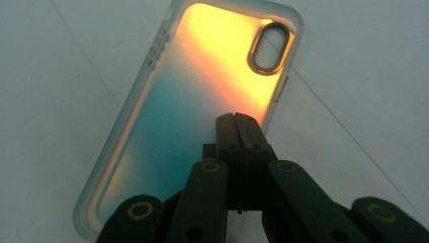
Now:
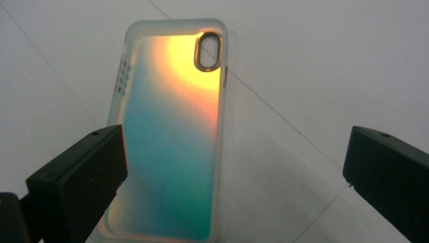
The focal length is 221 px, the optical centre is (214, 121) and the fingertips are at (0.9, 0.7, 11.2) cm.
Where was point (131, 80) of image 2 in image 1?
[165, 53]
